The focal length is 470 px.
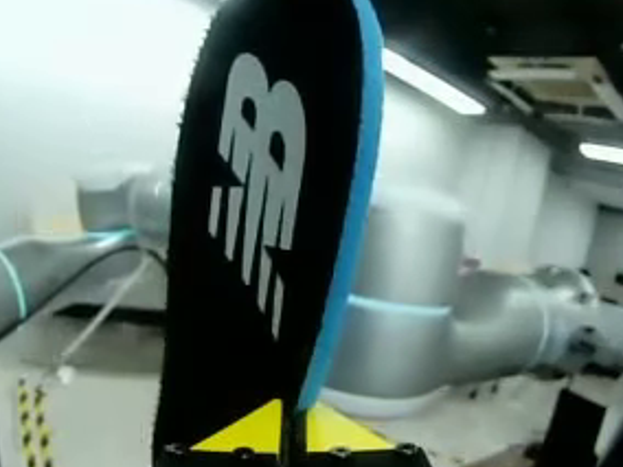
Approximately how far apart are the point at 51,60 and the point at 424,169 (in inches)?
141.21

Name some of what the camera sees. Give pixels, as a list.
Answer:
- blue insole (266, 194)

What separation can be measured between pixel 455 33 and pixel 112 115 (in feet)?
10.34

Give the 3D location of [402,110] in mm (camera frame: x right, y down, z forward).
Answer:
(888, -1189, 4336)

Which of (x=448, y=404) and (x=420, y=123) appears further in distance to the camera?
(x=420, y=123)

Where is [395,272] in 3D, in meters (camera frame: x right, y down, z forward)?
(0.059, 0.027, 0.318)

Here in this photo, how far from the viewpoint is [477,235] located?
4.89 metres

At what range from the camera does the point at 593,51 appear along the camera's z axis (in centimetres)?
288.5

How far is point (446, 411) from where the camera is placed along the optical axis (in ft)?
10.24

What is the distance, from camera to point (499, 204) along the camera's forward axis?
474.5 cm

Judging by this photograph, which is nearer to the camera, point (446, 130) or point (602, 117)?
point (602, 117)

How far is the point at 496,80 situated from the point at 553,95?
0.52 m

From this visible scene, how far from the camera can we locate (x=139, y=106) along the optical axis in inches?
113.73

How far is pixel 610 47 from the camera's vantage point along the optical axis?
2765 millimetres

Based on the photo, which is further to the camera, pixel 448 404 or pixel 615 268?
pixel 615 268

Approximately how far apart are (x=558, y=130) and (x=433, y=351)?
17.844 ft

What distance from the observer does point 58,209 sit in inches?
105.77

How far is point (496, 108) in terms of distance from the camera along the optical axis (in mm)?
4509
